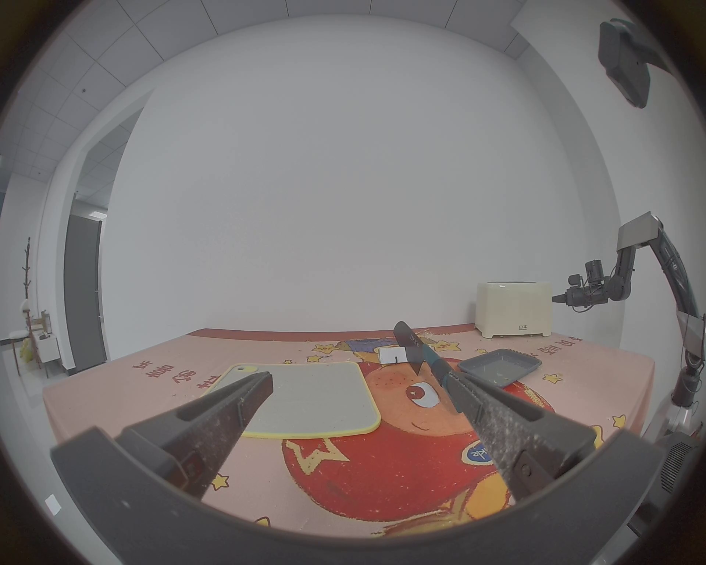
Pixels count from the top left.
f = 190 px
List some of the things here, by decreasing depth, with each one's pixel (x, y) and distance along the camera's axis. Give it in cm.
1. white toaster: [511, 308]; 44.6 cm
2. gray rectangular tray: [500, 368]; 28.9 cm
3. white cutting board: [330, 400]; 24.7 cm

